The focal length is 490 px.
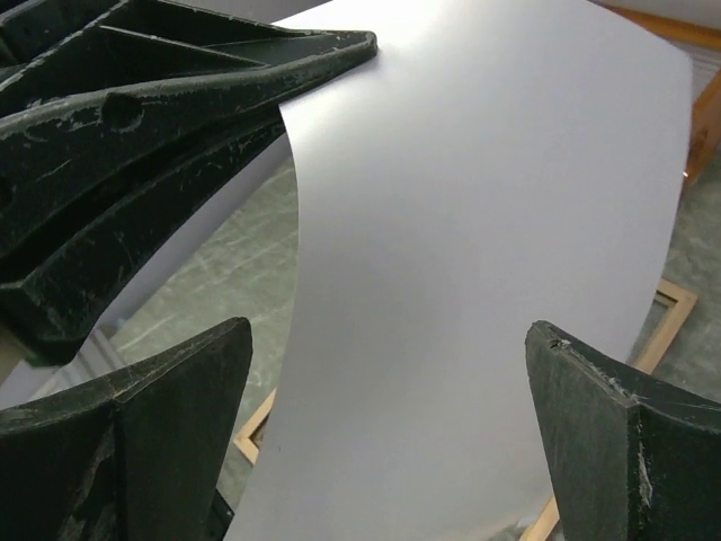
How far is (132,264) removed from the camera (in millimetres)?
137

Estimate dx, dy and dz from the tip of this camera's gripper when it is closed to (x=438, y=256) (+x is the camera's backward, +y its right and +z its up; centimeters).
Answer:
(-0.3, 1.6, 2.2)

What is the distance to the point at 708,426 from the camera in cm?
6.1

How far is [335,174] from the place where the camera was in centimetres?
14.3

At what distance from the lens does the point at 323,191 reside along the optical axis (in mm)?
141

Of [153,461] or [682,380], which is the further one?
[682,380]

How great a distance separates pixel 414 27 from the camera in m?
0.167

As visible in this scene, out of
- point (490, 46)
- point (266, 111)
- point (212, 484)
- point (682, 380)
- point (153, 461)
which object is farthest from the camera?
point (682, 380)

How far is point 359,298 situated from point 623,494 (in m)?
0.085

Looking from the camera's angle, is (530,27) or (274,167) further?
(274,167)

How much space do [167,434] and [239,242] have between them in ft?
2.278

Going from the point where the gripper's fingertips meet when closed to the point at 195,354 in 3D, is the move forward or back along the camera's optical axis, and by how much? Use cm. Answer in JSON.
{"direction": "back", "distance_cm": 3.3}

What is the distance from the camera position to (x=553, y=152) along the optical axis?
0.167 metres

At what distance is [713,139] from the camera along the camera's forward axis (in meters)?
0.516

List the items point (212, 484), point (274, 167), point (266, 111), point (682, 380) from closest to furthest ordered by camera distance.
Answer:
point (212, 484) < point (266, 111) < point (682, 380) < point (274, 167)

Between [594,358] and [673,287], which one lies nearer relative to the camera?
[594,358]

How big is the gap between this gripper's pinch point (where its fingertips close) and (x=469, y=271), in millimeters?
33

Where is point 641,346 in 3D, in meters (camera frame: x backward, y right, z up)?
(-0.495, 0.300, -0.081)

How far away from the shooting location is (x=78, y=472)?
0.076 m

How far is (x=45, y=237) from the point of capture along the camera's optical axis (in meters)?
0.121

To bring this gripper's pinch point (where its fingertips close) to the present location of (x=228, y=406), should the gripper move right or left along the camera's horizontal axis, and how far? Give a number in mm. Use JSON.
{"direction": "left", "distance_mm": 44}

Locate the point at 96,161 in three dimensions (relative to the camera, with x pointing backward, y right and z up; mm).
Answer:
(-122, -62, 26)

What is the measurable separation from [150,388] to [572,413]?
0.282 ft

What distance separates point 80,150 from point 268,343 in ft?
1.866

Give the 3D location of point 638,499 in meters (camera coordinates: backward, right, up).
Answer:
(-0.073, 0.044, -0.036)

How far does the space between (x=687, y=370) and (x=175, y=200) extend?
0.524 metres

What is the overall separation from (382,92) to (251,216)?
0.665 m
